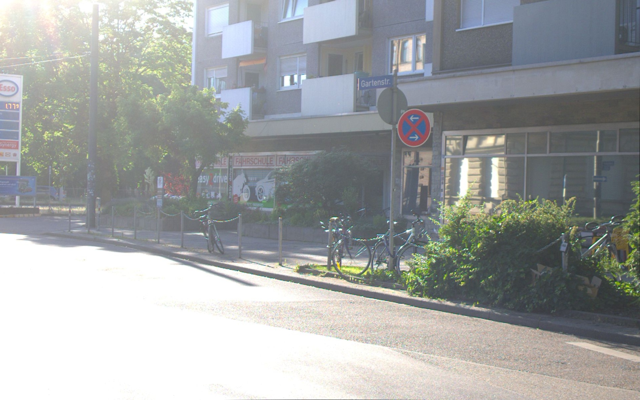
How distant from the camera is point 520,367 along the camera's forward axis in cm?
1009

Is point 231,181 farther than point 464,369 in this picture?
Yes

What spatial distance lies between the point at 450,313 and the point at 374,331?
2.62 meters

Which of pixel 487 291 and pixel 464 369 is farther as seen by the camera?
pixel 487 291

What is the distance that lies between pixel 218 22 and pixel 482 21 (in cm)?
2587

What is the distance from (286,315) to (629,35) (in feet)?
44.5

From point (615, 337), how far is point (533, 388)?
3.83 metres

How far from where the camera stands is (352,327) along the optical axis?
42.7 feet

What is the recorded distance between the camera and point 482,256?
15314 millimetres

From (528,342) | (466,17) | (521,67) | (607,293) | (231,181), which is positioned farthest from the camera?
(231,181)

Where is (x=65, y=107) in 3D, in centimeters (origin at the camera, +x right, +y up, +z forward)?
(-1505, 524, 6818)

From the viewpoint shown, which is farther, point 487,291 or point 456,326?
point 487,291

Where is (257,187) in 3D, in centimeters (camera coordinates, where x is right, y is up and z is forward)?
(-258, 35, 4837)

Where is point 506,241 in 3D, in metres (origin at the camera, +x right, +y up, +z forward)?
(2.51, -0.60, 15.18)

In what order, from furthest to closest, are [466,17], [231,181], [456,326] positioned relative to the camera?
[231,181] → [466,17] → [456,326]

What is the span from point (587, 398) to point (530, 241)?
263 inches

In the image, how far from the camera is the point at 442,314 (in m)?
14.9

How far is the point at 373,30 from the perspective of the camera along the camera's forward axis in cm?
4065

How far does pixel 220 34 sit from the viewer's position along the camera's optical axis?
52.0 m

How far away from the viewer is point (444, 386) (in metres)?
8.93

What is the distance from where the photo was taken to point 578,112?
24.8 m

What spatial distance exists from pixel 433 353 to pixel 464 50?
59.1 ft

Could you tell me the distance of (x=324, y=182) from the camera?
109 feet
